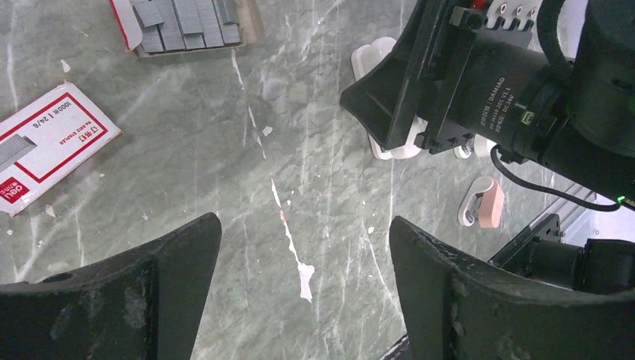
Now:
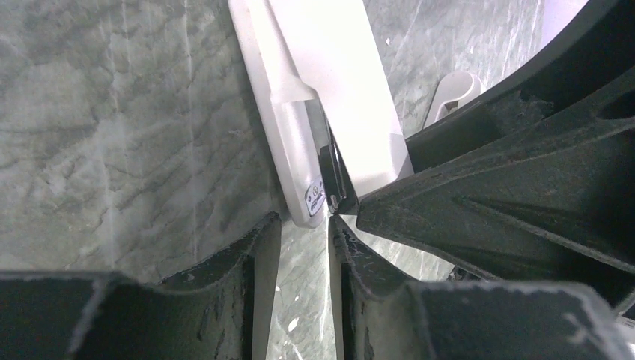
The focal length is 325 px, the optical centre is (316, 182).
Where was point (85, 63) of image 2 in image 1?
[308, 83]
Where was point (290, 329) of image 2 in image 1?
[368, 231]
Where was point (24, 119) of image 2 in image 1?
[291, 99]
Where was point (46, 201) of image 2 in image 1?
[291, 127]
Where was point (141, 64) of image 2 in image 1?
[323, 85]
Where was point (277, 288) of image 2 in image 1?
[364, 202]
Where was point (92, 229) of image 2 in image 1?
[301, 142]
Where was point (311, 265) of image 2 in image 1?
[382, 198]
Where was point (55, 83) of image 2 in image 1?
[299, 88]
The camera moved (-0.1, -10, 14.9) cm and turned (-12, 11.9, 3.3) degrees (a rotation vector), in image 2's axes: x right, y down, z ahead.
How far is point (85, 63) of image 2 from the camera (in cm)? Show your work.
Match in image 1: (308, 83)
Lens distortion: small
Without the rotation = (308, 83) rotated by (12, -11.9, -3.3) degrees = (226, 0)
Shift in x = 226 - 85 = 141 px
Pixels from centre = 226 - 316 = -90 px
Depth = (focal length * move right - pixels from centre * move ahead) / shift = (325 * (-0.1) - (-90) * 14.9) / 141 = (-32.5 - (-1341)) / 141 = 1308.5 / 141 = 9.3 cm
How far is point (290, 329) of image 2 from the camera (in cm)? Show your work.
Match in image 1: (368, 231)
Lens distortion: small
Without the rotation = (368, 231) rotated by (12, -11.9, -3.3) degrees = (300, 161)
Shift in y = 161 - 329 = -168 px
Pixels from centre = 161 - 182 = -21 px
Depth = (focal length * move down - pixels from centre * move ahead) / shift = (325 * (-10) - (-21) * 14.9) / (-168) = (-3250 - (-312.9)) / (-168) = -2937.1 / (-168) = 17.5 cm
